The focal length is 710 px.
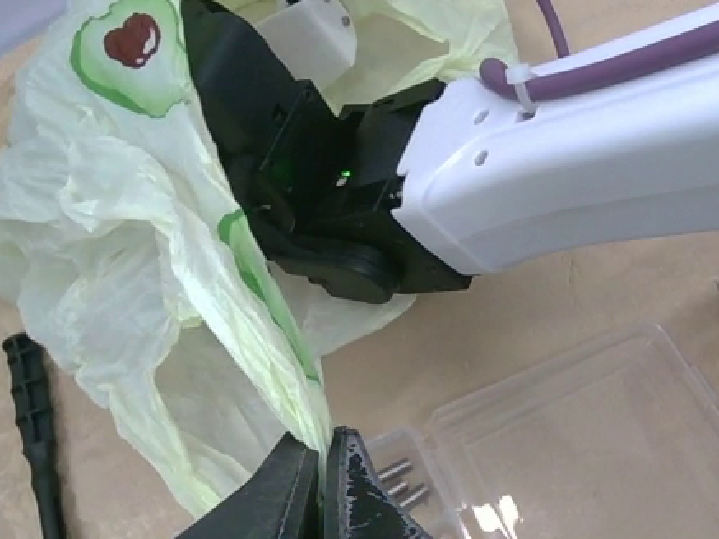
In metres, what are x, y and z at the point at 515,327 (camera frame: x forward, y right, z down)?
(0.388, 0.086, 0.033)

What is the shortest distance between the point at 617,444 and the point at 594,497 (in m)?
0.03

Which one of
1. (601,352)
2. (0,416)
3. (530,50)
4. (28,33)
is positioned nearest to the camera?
(601,352)

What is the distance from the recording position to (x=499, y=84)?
0.25 meters

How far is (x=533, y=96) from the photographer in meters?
0.23

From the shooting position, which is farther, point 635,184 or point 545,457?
point 545,457

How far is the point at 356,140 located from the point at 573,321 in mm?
164

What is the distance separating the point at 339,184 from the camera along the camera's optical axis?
0.30m

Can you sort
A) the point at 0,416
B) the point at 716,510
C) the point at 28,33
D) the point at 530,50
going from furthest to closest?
1. the point at 28,33
2. the point at 530,50
3. the point at 0,416
4. the point at 716,510

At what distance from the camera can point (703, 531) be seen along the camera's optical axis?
32.6 centimetres

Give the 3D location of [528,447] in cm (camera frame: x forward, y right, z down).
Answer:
(35.7, 8.7, 9.2)

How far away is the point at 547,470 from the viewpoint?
13.81 inches

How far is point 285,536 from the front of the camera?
0.287ft

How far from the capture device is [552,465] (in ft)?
1.15

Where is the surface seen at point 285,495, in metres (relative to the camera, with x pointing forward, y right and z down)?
(0.102, -0.011, 0.033)

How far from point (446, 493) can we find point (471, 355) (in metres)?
0.08

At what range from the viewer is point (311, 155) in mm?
305

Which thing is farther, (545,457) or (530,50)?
(530,50)

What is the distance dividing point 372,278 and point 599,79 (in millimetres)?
112

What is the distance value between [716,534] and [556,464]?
0.08 meters

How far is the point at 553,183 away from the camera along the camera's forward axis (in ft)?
0.72

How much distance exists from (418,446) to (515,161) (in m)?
0.19

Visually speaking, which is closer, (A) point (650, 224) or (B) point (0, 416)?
(A) point (650, 224)
